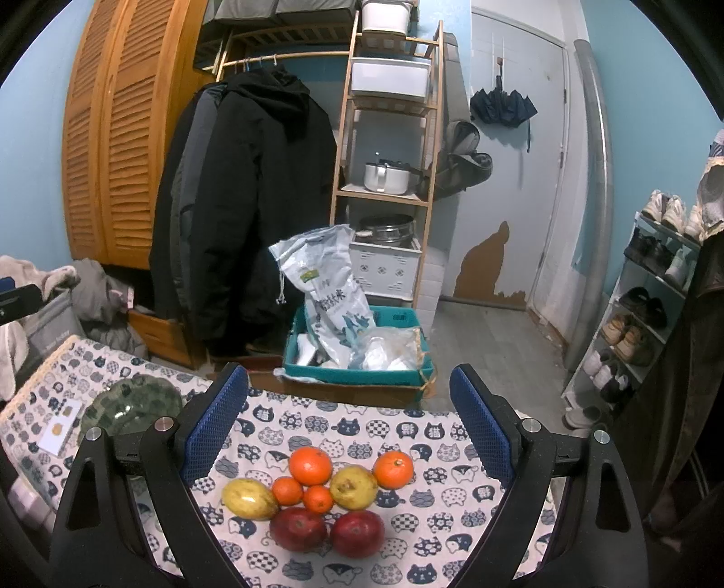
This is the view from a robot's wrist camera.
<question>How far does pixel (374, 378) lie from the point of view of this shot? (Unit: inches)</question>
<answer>24.2 inches</answer>
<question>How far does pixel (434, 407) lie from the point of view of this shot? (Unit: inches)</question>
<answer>38.4 inches</answer>
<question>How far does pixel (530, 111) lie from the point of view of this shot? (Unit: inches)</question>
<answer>39.6 inches</answer>
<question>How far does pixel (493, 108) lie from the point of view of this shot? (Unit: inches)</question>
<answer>43.7 inches</answer>
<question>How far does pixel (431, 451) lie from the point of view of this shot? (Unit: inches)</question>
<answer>16.2 inches</answer>
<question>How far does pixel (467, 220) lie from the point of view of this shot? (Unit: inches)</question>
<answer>59.7 inches</answer>
